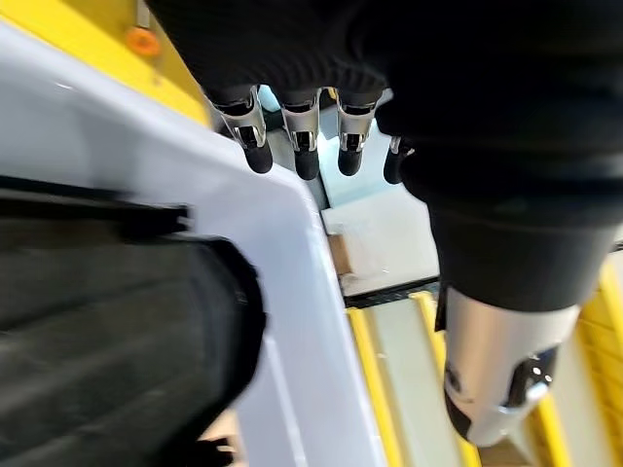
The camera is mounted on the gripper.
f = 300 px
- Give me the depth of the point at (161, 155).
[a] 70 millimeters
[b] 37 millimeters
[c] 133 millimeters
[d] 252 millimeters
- [c] 133 millimeters
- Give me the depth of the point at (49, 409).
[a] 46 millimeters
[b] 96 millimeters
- [b] 96 millimeters
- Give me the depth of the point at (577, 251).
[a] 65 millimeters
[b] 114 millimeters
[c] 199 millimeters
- [a] 65 millimeters
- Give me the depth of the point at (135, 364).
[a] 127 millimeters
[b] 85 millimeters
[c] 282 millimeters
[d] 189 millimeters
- [a] 127 millimeters
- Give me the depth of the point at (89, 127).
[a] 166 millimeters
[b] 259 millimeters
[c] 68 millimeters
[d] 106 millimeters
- [d] 106 millimeters
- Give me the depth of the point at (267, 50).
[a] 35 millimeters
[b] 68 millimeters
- [b] 68 millimeters
